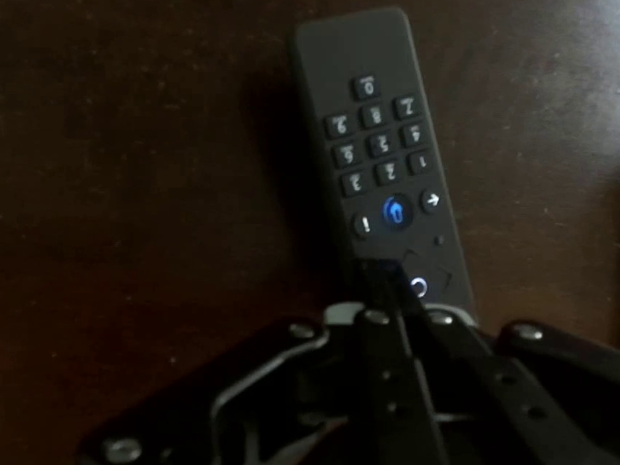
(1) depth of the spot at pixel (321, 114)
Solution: 6.6 in.
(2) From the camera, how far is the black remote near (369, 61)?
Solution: 6.9 in.
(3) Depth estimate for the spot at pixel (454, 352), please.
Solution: 4.5 in.
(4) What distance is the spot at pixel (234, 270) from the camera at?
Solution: 7.1 in.
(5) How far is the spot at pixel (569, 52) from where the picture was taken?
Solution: 9.9 in.
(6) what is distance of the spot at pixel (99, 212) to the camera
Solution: 6.4 in.
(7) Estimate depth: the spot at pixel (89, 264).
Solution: 6.3 in.
